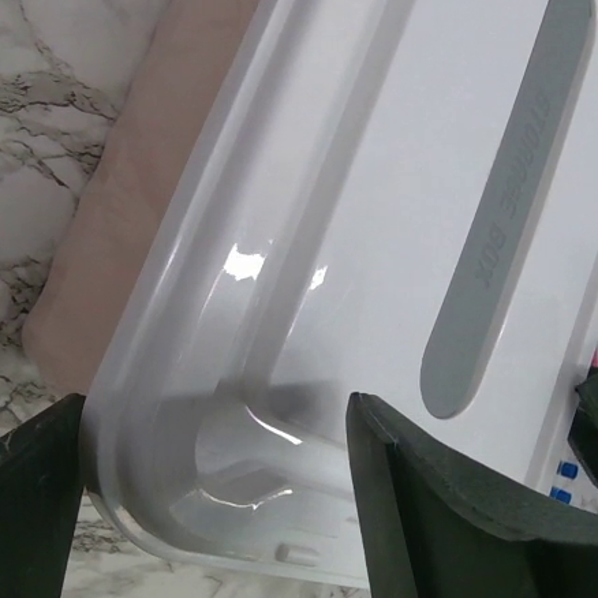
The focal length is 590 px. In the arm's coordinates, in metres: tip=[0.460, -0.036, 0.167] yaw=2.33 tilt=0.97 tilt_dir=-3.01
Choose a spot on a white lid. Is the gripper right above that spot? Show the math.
White lid: pixel (348, 273)
Spot straight below the gripper: (222, 406)
Offset right in the picture ≈ 0.037 m
Offset up in the picture ≈ 0.033 m
Picture right, in the arm's axes = (cos(yaw), sin(yaw)) = (cos(2.33), sin(2.33)) = (-0.688, 0.725)
Picture up, in the arm's axes = (-sin(yaw), cos(yaw)) = (-0.725, -0.688)
Move = offset right × picture right + offset up × picture up = 0.037 × (-0.688, 0.725) + 0.033 × (-0.725, -0.688) = (-0.049, 0.004) m
New position = tip + move = (0.460, -0.036) + (-0.049, 0.004) = (0.411, -0.032) m
Length of the move = √((-0.049)² + 0.004²) = 0.049 m
Lined up (within 0.02 m)? 0.049 ≥ 0.02, so no
